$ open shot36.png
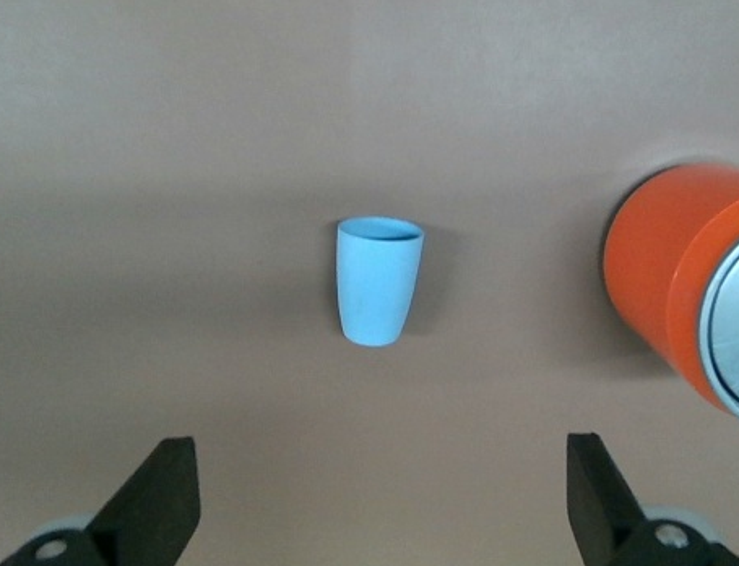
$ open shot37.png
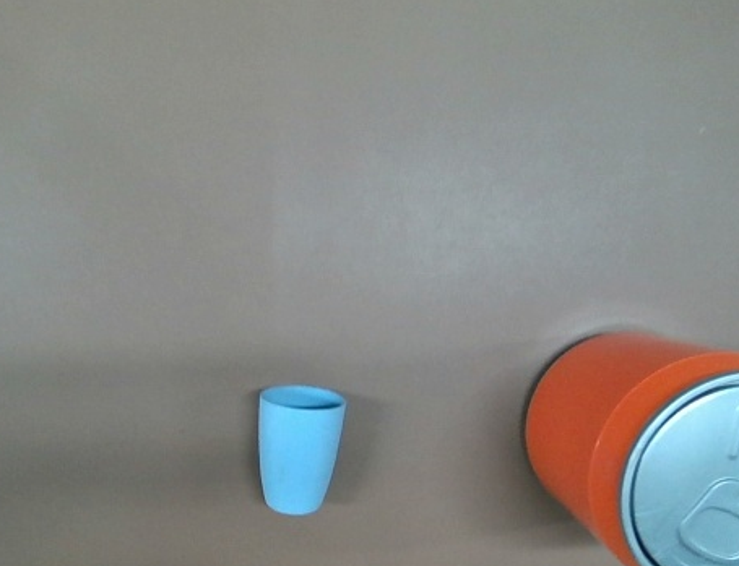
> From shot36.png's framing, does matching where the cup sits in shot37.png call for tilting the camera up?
yes
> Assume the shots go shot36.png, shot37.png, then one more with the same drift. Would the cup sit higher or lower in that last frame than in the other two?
lower
